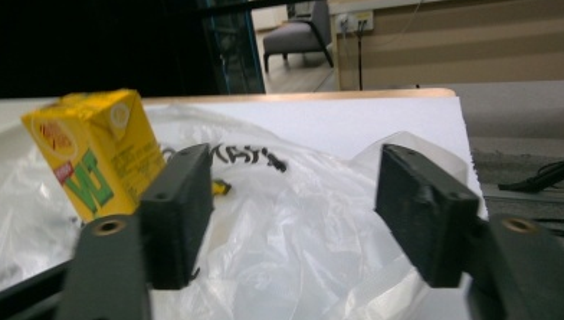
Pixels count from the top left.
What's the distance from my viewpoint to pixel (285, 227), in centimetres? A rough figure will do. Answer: 21
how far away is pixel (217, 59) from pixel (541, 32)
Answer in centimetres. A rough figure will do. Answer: 137
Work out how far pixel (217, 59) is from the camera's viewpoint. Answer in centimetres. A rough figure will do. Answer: 162
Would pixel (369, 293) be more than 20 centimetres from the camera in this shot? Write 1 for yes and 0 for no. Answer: 0
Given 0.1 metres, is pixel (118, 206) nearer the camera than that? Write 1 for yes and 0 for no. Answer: 0
